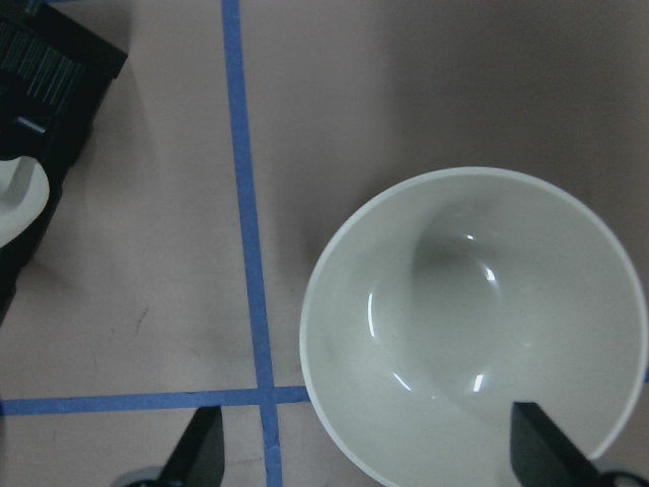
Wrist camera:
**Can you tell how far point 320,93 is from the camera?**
25.8cm

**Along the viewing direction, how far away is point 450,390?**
27.0cm

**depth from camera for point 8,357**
27.7cm

